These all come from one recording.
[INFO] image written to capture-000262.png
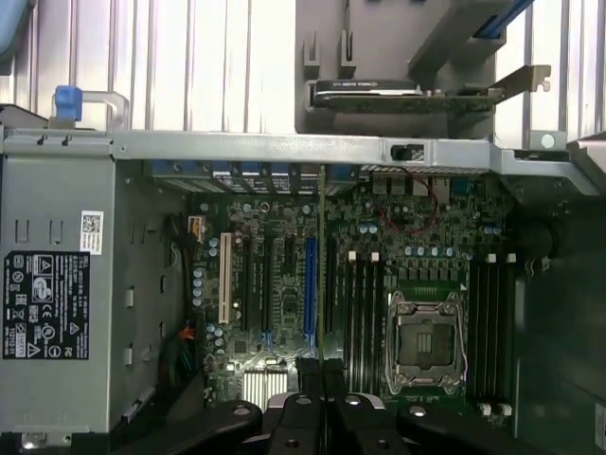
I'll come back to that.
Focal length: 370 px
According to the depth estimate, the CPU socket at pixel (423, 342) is 14.5 inches from the camera.
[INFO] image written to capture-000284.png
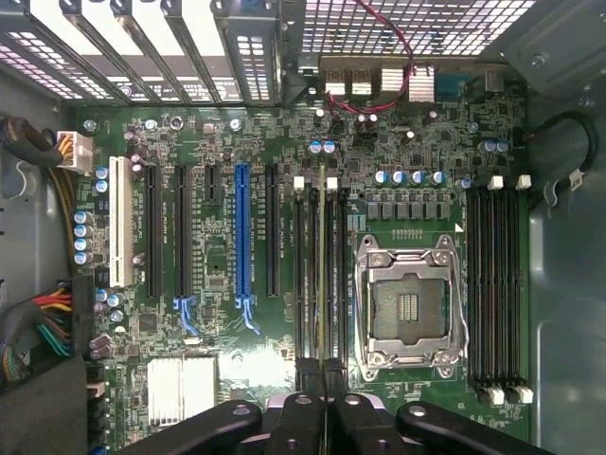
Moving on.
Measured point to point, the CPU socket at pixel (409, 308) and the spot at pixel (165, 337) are 6.9 inches apart.
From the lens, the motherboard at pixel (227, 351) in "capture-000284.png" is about 10.3 inches away.
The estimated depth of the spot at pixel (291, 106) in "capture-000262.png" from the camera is 15.2 inches.
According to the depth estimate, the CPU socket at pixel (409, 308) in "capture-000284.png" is 10.5 inches from the camera.
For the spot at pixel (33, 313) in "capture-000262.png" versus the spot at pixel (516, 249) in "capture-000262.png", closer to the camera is the spot at pixel (33, 313) in "capture-000262.png".
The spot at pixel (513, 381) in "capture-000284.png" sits 10.4 inches from the camera.
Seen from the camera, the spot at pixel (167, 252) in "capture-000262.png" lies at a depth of 12.5 inches.
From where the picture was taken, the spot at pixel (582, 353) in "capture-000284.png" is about 9.0 inches away.
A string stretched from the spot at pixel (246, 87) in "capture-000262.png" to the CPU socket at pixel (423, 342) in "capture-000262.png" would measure 12.4 inches.
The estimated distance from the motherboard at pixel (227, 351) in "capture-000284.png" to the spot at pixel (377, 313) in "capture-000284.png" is 4.3 inches.
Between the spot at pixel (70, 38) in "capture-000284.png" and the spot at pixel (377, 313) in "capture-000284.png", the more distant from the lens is the spot at pixel (377, 313) in "capture-000284.png".
